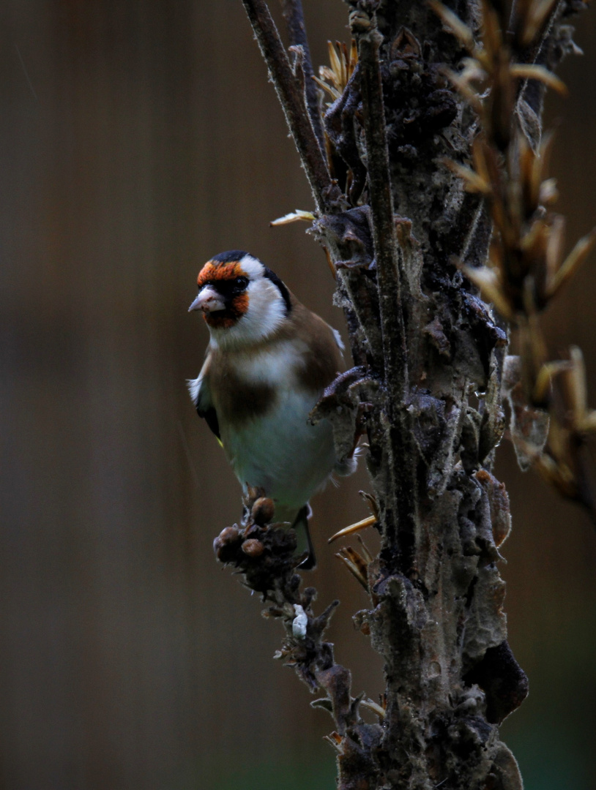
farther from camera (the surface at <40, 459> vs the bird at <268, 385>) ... surface at <40, 459>
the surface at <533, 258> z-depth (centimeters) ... 20
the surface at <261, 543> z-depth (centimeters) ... 28
